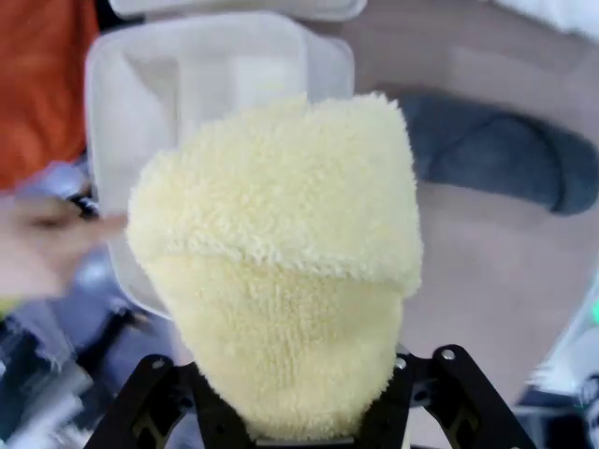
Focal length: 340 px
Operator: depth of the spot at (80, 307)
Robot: 78.7 in.
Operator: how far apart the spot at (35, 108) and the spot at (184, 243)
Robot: 21.9 in.
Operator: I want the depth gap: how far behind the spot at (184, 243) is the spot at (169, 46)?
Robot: 7.8 in.
